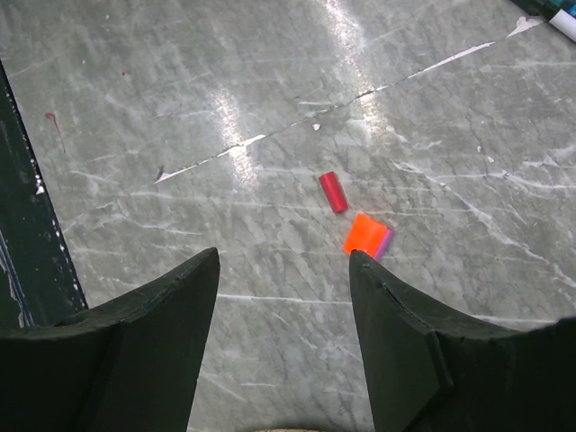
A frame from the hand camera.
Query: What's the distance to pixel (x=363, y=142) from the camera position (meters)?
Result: 0.271 m.
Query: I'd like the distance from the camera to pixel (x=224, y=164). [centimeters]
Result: 29.3 cm.
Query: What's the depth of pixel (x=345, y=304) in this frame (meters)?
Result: 0.282 m.
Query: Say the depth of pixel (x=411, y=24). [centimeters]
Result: 25.9 cm.
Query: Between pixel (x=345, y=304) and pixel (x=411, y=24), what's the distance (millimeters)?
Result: 218 mm.
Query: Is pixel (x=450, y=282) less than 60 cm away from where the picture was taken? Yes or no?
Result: Yes.
